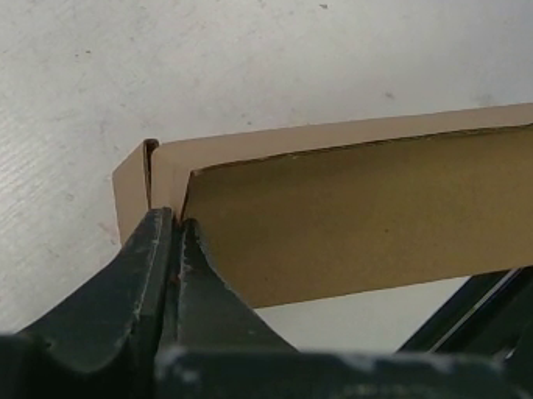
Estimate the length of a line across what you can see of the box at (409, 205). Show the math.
True size ≈ 5.0 cm
Opposite edges: (401, 117), (417, 280)
Size in the image = √((417 − 401)² + (280 − 117)²) = 164 px
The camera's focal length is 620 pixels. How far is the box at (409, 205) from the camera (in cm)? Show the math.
Depth = focal length × true size ÷ size in the image = 620 × 5.0 ÷ 164 = 18.9 cm
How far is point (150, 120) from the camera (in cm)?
26.9
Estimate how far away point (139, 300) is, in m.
0.091
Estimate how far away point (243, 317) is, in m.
0.085
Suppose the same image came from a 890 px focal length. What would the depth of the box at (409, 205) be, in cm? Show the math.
Depth = focal length × true size ÷ size in the image = 890 × 5.0 ÷ 164 = 27.1 cm
